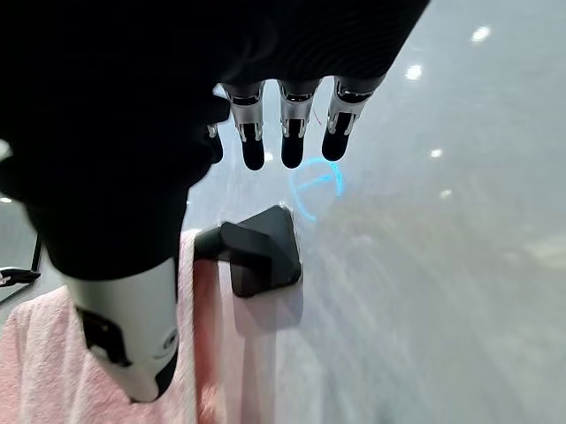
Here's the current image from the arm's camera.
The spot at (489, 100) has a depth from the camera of 21 centimetres.
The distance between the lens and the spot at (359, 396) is 20 centimetres.
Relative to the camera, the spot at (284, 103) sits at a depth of 15 centimetres.
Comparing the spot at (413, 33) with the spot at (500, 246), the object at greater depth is the spot at (413, 33).
